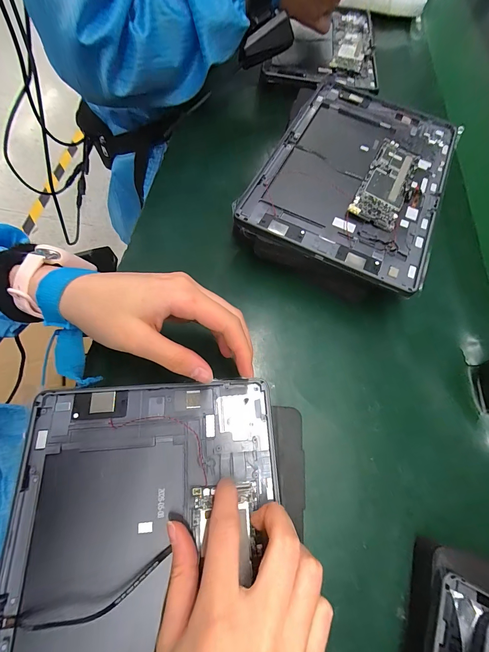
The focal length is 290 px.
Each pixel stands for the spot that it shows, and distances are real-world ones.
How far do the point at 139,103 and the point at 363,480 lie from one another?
1.570 feet

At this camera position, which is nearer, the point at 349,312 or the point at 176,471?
the point at 176,471

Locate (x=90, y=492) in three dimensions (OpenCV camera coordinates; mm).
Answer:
(-102, 110, 189)

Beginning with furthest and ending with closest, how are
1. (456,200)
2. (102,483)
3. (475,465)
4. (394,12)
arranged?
(394,12)
(456,200)
(475,465)
(102,483)

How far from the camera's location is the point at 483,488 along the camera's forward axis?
0.223 m

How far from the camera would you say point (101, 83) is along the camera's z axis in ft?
1.024

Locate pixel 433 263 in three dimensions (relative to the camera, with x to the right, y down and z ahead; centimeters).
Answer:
(20.3, -6.7, 30.6)

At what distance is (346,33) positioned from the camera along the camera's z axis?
45.0cm

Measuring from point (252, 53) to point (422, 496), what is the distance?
51.9 cm

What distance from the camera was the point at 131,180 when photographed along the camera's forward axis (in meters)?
0.533

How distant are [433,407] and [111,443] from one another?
0.862ft

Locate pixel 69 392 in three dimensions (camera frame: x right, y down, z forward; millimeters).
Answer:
(-127, 48, 207)

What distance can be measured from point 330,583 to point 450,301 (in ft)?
0.905

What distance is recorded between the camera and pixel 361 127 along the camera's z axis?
31.9cm

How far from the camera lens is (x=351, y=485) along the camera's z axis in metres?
0.224

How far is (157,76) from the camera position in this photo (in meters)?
0.330

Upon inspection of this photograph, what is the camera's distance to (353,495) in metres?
0.221

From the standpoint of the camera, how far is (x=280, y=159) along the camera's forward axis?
282 millimetres

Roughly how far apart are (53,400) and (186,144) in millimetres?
378

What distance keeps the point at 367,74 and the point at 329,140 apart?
202 millimetres

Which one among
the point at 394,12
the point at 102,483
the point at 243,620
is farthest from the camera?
the point at 394,12

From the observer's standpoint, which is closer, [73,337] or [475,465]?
[73,337]

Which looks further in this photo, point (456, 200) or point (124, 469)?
point (456, 200)
